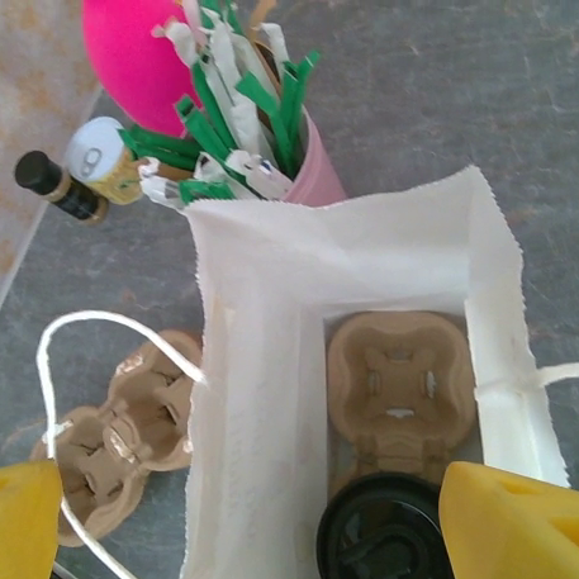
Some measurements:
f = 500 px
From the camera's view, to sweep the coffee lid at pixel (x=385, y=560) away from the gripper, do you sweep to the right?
Yes
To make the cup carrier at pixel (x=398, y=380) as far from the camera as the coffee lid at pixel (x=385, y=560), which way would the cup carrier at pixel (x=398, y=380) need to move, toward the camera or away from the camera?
Toward the camera
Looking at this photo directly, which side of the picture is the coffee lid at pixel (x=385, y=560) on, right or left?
Right
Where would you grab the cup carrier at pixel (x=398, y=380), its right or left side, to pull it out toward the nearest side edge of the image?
Right
